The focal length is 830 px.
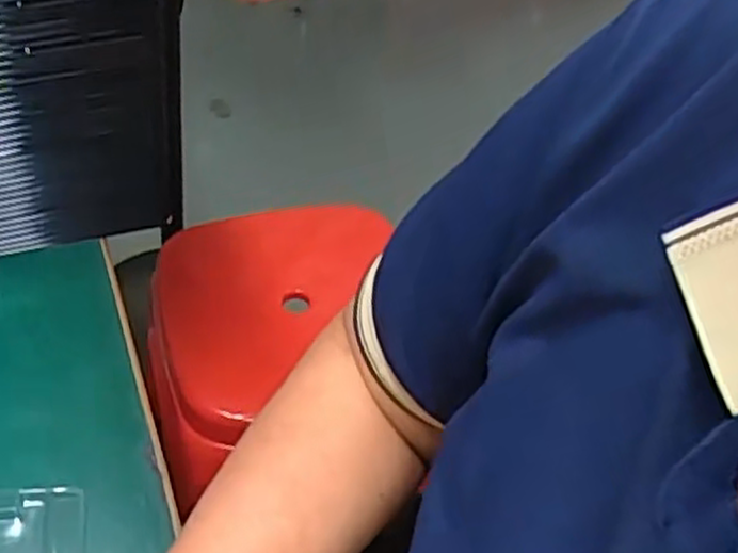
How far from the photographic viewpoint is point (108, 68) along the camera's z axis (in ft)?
1.61

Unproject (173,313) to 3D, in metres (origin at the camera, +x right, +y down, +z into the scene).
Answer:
(-0.208, 0.040, 0.863)

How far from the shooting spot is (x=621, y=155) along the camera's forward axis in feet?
0.82

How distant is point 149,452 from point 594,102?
320 millimetres

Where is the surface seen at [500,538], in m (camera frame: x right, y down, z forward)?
(0.038, 0.080, 0.273)

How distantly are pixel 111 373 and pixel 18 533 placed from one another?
11.4cm

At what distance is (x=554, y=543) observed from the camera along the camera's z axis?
0.842 ft

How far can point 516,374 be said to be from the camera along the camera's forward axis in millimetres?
280

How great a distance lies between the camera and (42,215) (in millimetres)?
555

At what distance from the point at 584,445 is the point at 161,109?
14.99 inches

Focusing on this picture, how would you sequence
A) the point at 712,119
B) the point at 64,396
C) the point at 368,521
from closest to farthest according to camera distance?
1. the point at 712,119
2. the point at 368,521
3. the point at 64,396

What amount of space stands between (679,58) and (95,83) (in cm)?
35.8

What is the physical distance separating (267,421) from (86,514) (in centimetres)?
12.7

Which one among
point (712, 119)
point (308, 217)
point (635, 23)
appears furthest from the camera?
point (308, 217)

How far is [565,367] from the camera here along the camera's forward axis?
0.863ft

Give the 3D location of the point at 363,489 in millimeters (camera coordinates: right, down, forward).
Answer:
(-5, 99, 399)

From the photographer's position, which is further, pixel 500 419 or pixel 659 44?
pixel 500 419

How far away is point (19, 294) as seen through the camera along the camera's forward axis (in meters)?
0.53

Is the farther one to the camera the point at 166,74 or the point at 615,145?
the point at 166,74

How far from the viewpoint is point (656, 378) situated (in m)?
0.24

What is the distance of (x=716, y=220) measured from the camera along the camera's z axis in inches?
8.68

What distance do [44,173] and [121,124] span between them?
2.53 inches

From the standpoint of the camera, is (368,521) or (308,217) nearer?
(368,521)
